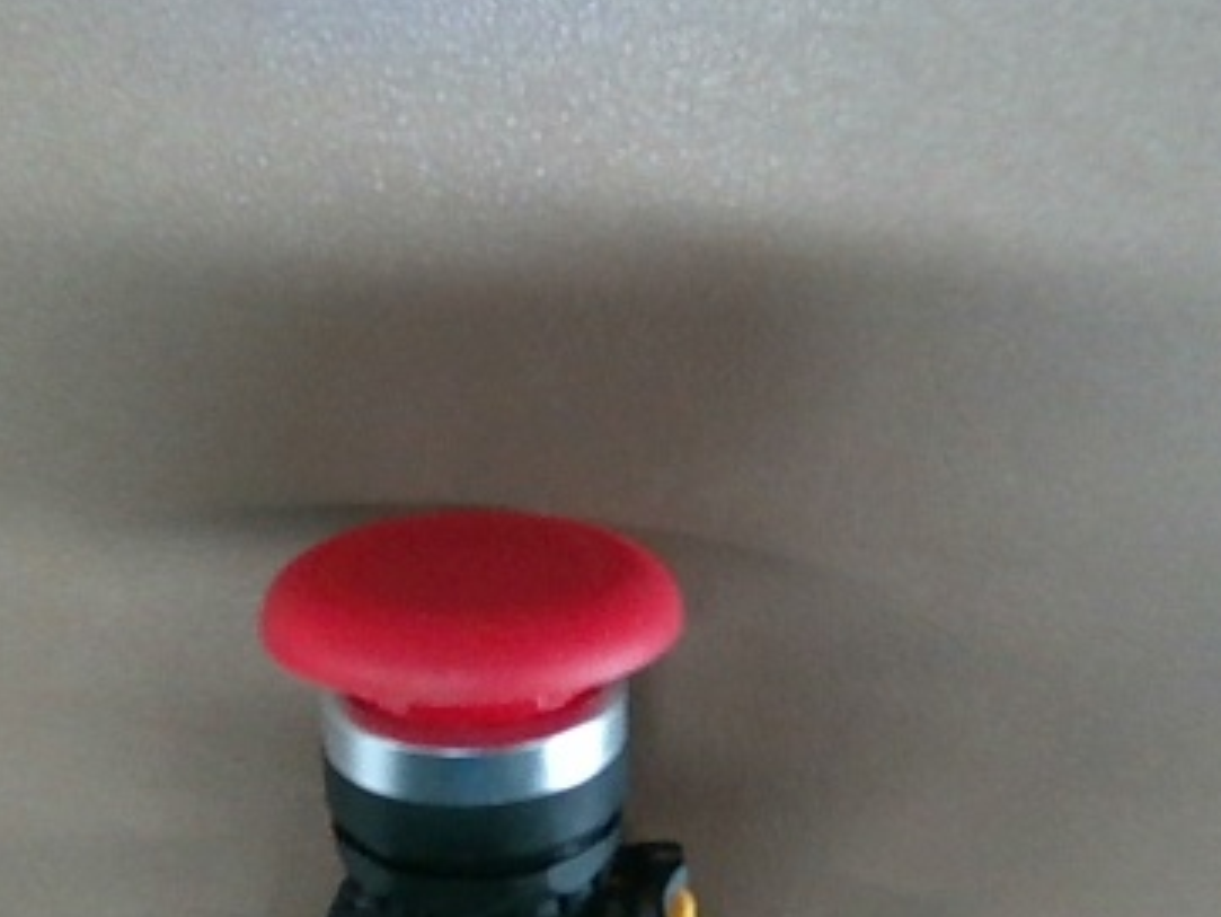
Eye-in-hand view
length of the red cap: 3.8 cm
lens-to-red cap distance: 11.6 cm
